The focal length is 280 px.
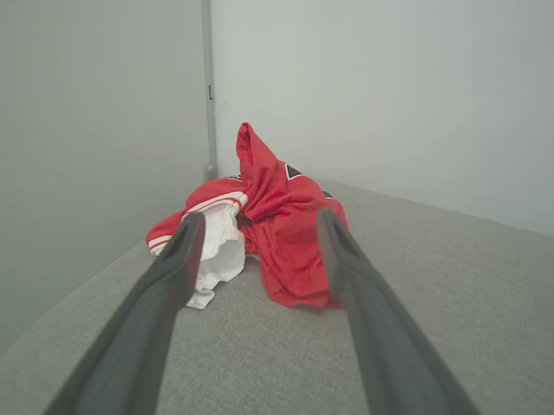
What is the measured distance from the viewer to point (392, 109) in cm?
59.4

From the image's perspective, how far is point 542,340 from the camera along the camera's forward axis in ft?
0.763

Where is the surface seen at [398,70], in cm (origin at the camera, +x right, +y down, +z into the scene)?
(24.6, -27.9, 55.8)

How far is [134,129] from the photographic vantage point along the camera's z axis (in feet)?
1.940

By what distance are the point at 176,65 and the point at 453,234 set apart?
656 mm

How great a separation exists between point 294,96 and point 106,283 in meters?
0.556

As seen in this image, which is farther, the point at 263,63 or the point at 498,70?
the point at 263,63

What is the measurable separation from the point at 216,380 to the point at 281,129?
2.003 ft

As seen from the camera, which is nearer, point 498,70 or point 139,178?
point 498,70

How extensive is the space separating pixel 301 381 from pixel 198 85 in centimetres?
71.5

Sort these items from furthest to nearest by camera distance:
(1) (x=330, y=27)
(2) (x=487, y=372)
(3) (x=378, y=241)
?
(1) (x=330, y=27)
(3) (x=378, y=241)
(2) (x=487, y=372)

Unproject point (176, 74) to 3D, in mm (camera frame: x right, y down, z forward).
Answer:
(-239, -315, 650)

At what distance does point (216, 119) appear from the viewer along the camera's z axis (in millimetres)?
790

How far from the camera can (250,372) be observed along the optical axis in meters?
0.214

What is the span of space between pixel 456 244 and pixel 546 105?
37.3cm

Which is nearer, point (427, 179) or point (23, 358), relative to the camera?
point (23, 358)

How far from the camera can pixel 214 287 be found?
27.9 centimetres

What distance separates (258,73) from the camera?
68.1 centimetres

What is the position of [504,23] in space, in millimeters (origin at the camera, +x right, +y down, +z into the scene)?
(395, -319, 460)

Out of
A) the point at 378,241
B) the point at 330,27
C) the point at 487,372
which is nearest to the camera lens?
the point at 487,372

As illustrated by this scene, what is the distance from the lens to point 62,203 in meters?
0.500

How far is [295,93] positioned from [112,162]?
435 millimetres

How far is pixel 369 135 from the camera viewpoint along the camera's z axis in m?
0.637
